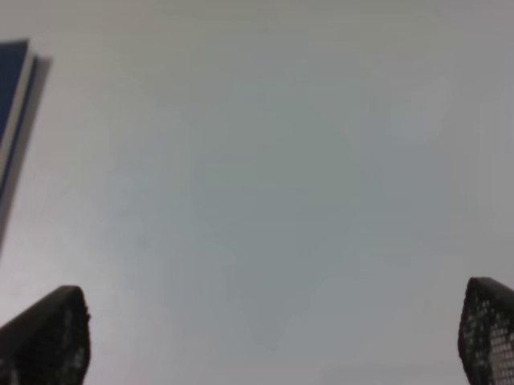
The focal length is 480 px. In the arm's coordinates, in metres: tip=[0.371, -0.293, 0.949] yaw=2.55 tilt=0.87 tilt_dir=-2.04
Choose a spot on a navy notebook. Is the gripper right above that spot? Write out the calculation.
Navy notebook: pixel (17, 59)
Going straight down, the gripper lands: below the picture
Error right in the picture ≈ -0.238 m
Error up in the picture ≈ 0.274 m
Picture right, in the arm's axes = (cos(yaw), sin(yaw)) = (cos(2.55), sin(2.55)) = (-0.830, 0.558)
Picture up, in the arm's axes = (-sin(yaw), cos(yaw)) = (-0.558, -0.830)
Move = error right × picture right + error up × picture up = -0.238 × (-0.830, 0.558) + 0.274 × (-0.558, -0.830) = (0.045, -0.360) m
Goal = tip + move = (0.371, -0.293) + (0.045, -0.360) = (0.416, -0.653) m
Distance to move = √(0.045² + (-0.360)²) = 0.363 m
Lined up (within 0.02 m)? 0.363 ≥ 0.02, so no
